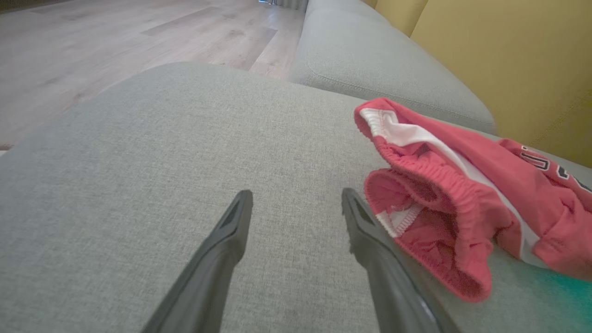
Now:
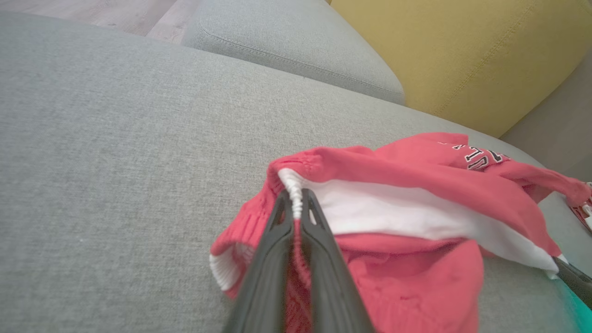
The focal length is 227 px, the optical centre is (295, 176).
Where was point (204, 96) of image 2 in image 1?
[340, 125]
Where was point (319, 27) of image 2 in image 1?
[407, 63]
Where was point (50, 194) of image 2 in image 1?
[275, 180]
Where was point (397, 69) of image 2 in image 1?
[486, 99]
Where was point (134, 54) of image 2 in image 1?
[286, 94]
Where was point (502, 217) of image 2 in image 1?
out of view
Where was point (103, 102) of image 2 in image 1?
[283, 127]
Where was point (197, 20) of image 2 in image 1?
[306, 63]
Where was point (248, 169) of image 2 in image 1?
hidden
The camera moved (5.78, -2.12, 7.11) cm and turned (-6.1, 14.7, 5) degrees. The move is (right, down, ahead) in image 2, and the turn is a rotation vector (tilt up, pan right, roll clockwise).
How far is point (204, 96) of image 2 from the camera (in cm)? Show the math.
Same point in image 1: (340, 125)
Lens distortion: small
With the camera's turn undone = (340, 125) rotated by (6.1, -14.7, -5) degrees = (276, 99)
Shift in x = 276 - 204 = 72 px
Pixels from centre = 276 - 295 = -19 px
Depth = (focal length * move right - pixels from centre * move ahead) / shift = (227 * 5.78 - (-19) * 7.11) / 72 = (1312.06 - (-135.09)) / 72 = 1447.15 / 72 = 20.1 cm
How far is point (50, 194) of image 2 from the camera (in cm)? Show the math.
Same point in image 1: (275, 180)
Lens distortion: too large to triangulate
Depth by eye ~ 10.7 cm
